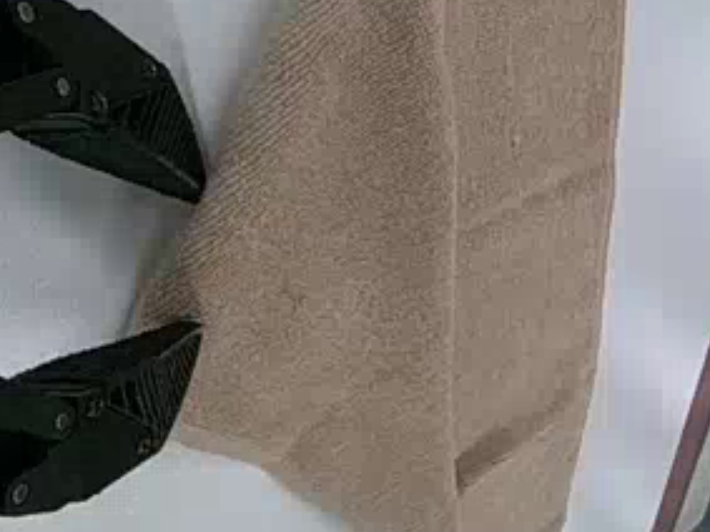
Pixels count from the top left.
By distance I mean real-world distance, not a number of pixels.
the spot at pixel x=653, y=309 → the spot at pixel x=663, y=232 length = 3.2 in
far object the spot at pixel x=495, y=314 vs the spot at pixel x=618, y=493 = the spot at pixel x=618, y=493
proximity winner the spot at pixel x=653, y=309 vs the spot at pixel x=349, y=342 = the spot at pixel x=349, y=342
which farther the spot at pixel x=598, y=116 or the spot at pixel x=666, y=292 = the spot at pixel x=666, y=292
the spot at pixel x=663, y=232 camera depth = 15.6 in
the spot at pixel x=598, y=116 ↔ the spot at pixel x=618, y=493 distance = 19.1 in
